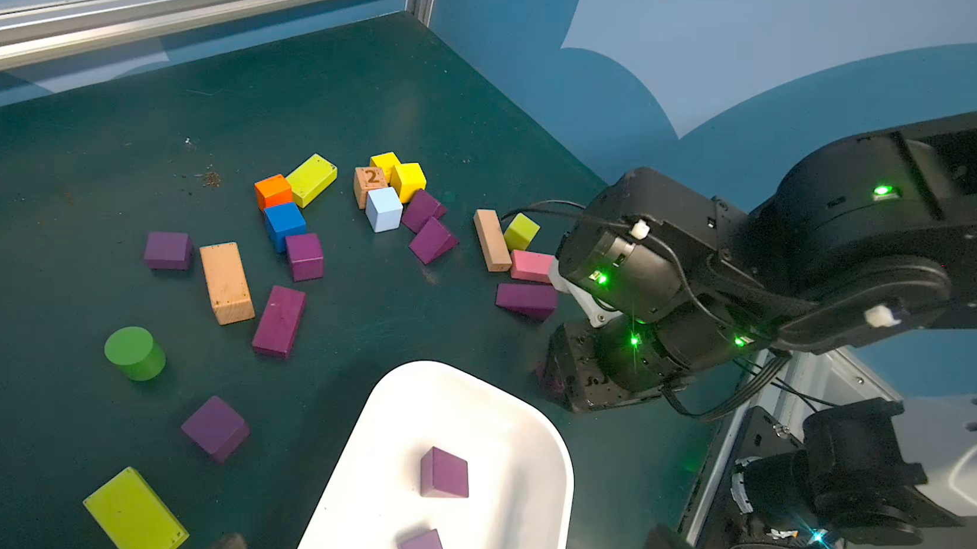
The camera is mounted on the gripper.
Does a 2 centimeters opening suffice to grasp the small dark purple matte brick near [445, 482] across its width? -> No.
